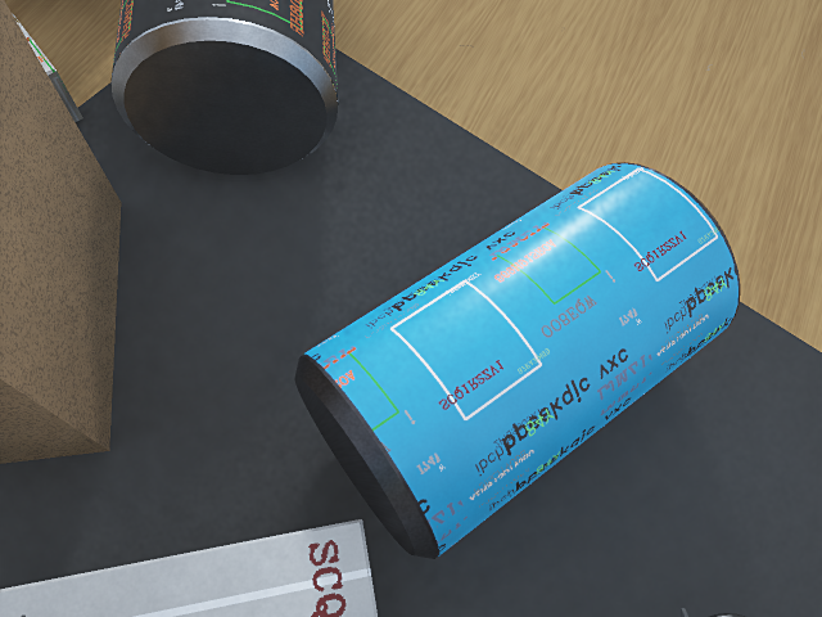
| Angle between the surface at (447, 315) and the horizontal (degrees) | 21 |
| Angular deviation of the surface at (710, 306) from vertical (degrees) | 39 |
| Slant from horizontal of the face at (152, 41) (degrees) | 52 |
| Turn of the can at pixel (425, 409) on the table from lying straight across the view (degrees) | 36 |
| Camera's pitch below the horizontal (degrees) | 65 |
